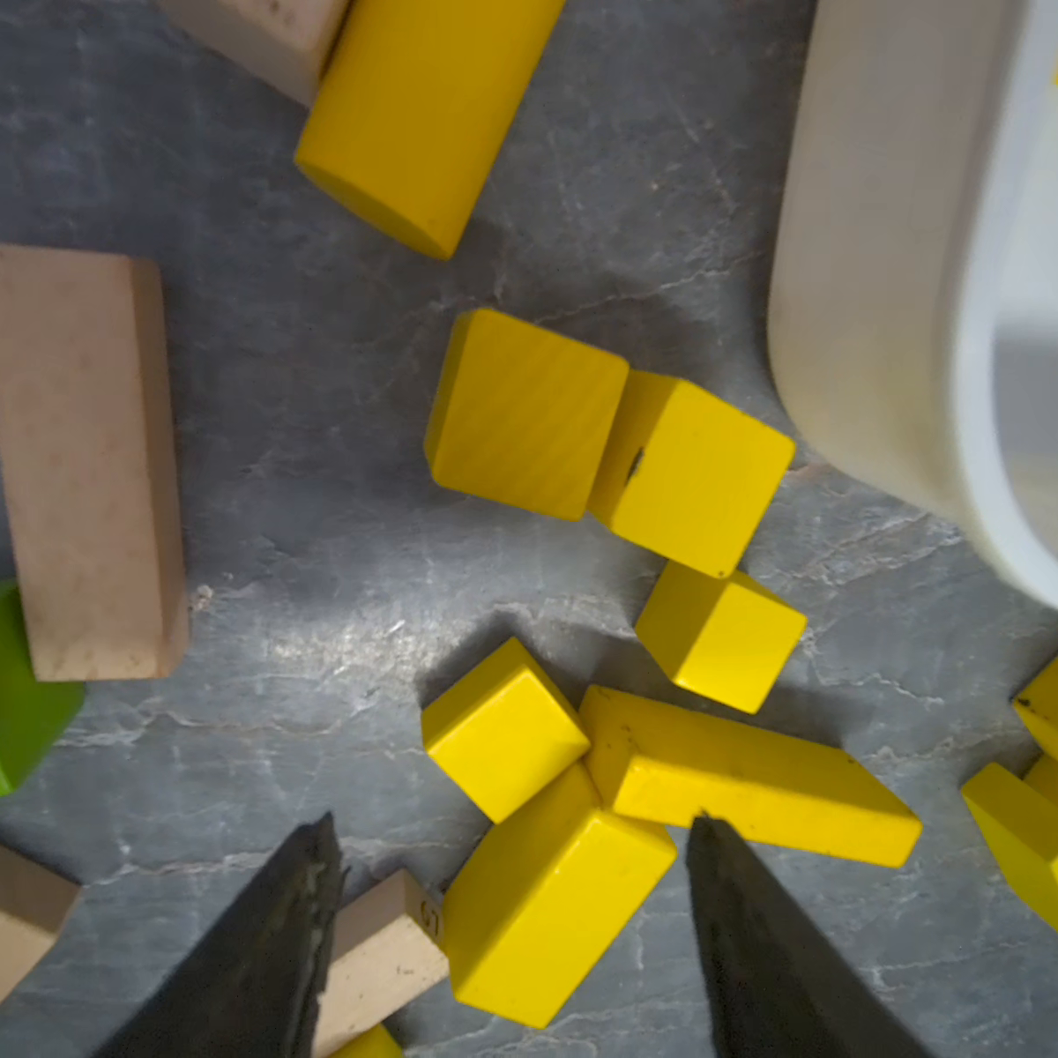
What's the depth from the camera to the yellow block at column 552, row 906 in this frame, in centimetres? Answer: ~13.9 centimetres.
